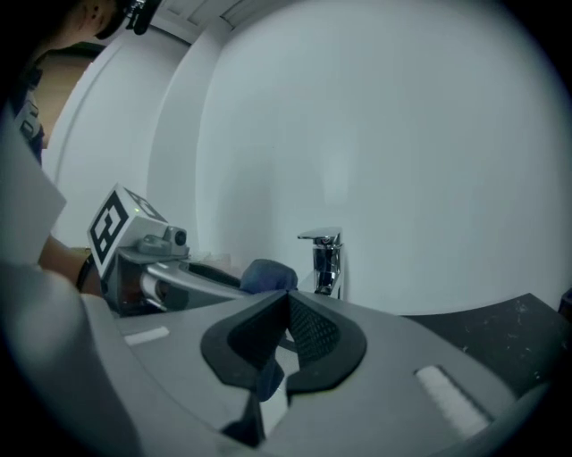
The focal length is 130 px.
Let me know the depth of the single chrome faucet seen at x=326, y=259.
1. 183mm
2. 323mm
1
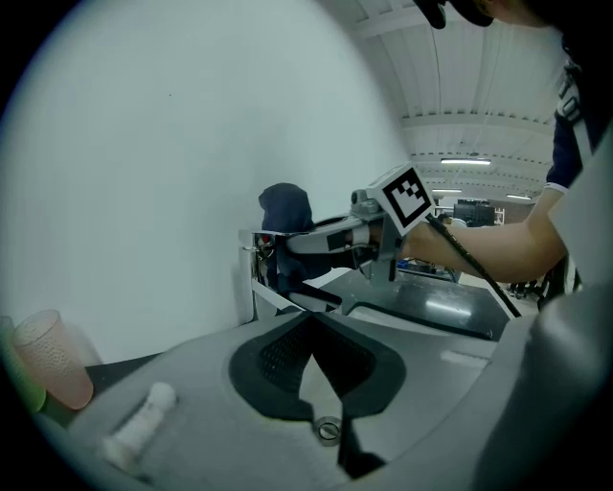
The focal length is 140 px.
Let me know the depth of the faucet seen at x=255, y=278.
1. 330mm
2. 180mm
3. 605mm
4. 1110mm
2
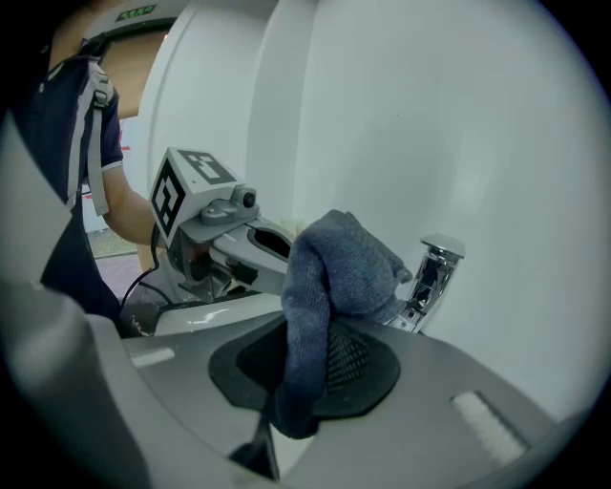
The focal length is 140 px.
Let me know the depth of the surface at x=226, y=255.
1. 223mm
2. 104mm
2
